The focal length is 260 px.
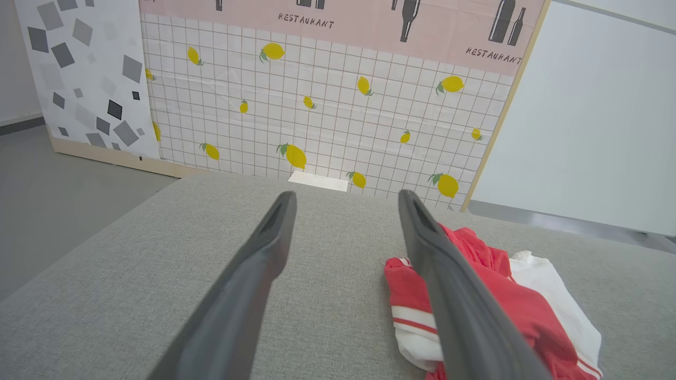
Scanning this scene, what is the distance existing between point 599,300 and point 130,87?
1374mm

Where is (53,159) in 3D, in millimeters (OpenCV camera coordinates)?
(-1289, -87, 1106)

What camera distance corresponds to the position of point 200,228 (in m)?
0.34

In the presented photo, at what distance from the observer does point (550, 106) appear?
98.9 centimetres

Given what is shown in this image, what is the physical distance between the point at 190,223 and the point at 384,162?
735 mm

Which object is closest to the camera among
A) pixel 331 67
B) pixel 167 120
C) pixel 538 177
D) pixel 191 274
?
pixel 191 274

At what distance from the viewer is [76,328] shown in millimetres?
205

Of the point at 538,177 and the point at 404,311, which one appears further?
the point at 538,177

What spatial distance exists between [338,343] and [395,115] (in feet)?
2.57

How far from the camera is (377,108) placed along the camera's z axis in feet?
2.90

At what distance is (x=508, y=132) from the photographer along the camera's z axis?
41.23 inches

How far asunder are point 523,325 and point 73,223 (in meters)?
1.18

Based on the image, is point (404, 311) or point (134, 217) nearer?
point (404, 311)

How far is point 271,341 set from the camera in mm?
218

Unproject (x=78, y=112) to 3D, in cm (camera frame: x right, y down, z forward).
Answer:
(-107.2, -27.7, 102.1)

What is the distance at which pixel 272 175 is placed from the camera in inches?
40.75

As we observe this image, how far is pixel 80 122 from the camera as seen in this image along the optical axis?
1.04 m

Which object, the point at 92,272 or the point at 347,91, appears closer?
the point at 92,272

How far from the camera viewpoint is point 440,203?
1.01 m

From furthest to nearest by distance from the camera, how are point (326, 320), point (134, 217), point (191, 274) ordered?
point (134, 217), point (191, 274), point (326, 320)

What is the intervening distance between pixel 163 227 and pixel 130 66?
90.8 cm

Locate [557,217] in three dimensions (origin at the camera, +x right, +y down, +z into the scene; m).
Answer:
(1.042, 0.181, 1.186)

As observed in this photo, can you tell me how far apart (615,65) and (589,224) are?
0.72 metres
